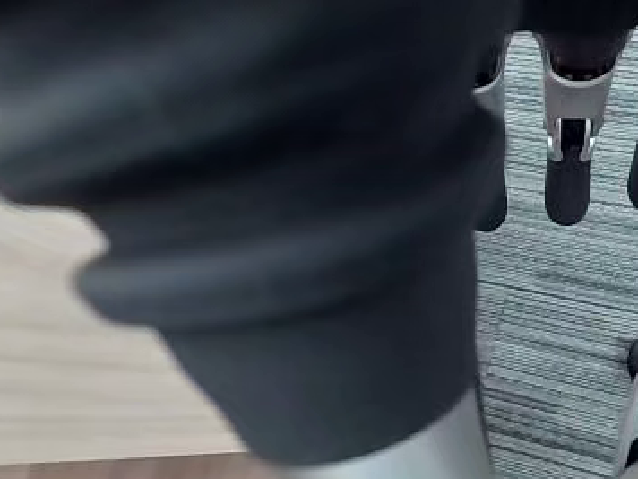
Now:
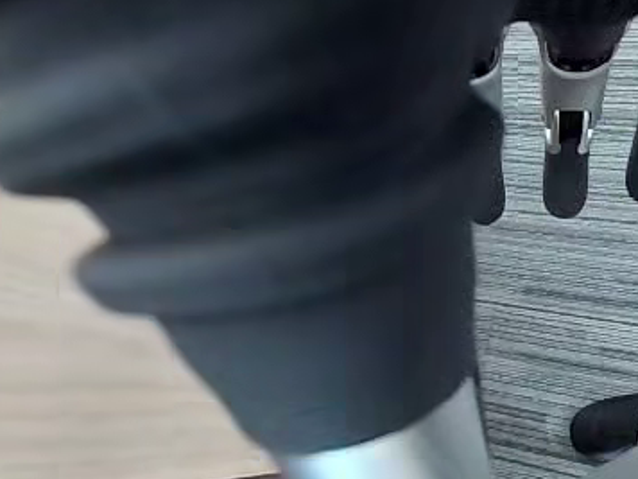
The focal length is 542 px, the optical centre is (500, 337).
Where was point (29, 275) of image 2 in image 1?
hidden
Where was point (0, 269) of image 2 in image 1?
out of view
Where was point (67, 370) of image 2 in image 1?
[55, 301]
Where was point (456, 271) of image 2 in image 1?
on the gripper
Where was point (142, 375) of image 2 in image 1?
hidden
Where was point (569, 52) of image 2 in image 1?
on the gripper
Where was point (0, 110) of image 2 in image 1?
on the gripper
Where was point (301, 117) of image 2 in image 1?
on the gripper
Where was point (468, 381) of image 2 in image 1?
on the gripper
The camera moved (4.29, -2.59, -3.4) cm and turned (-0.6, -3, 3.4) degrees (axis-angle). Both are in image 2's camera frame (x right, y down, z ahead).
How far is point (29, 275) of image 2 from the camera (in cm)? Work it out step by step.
Match in image 1: hidden, so can't triangulate
Depth ~ 27.8 cm
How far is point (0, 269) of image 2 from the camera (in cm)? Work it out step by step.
Match in image 1: out of view, so can't triangulate
Depth ~ 26.6 cm
